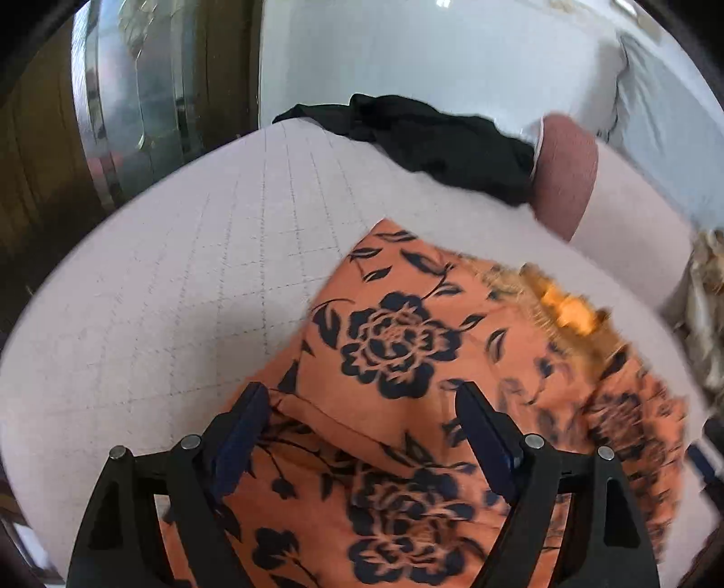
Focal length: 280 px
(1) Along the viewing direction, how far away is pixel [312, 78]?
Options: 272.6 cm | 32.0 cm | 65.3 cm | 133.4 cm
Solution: 65.3 cm
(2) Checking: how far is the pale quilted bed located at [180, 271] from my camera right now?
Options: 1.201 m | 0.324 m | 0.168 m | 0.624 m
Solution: 0.168 m
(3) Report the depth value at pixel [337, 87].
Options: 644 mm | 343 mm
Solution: 644 mm
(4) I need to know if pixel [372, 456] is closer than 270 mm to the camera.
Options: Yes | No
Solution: Yes
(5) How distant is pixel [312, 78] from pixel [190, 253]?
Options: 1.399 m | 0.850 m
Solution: 0.850 m
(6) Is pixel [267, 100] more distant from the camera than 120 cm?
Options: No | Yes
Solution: No
